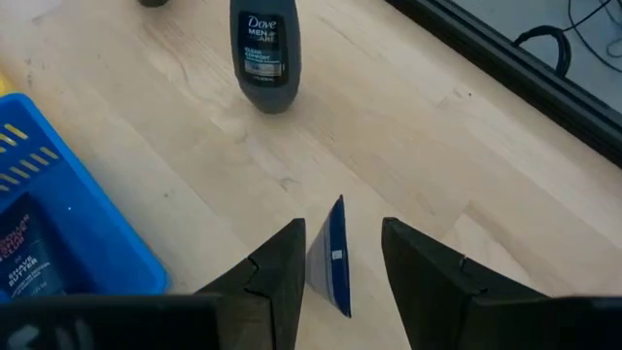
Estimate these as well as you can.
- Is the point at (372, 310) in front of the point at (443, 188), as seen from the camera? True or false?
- true
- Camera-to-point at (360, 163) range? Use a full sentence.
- The distance between the lens and the point at (360, 163) is 9.5 inches.
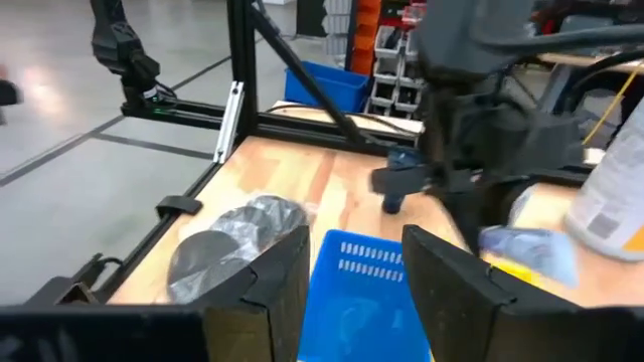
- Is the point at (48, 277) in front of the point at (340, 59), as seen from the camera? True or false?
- true
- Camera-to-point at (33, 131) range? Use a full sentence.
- The distance between the lens and the point at (33, 131) is 84.1 inches.
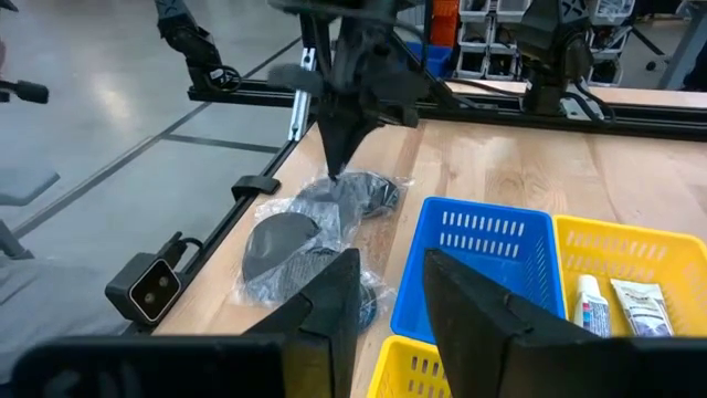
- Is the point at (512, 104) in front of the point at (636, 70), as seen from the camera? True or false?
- true
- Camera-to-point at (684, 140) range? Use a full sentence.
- The distance between the lens and the point at (684, 140) is 19.9 inches.
